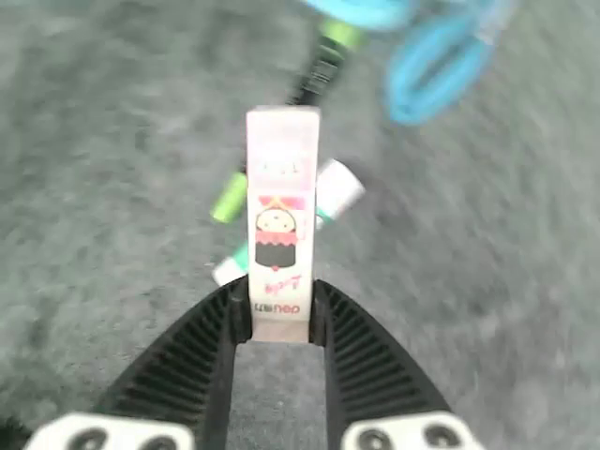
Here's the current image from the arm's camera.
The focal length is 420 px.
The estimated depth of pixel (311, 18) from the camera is 20.3 cm.
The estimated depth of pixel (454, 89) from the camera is 21.2 cm.
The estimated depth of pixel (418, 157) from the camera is 21.8 cm.
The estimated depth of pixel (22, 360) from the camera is 21.3 cm.
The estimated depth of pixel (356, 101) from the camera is 21.1 cm.
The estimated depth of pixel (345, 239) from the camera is 22.0 cm.
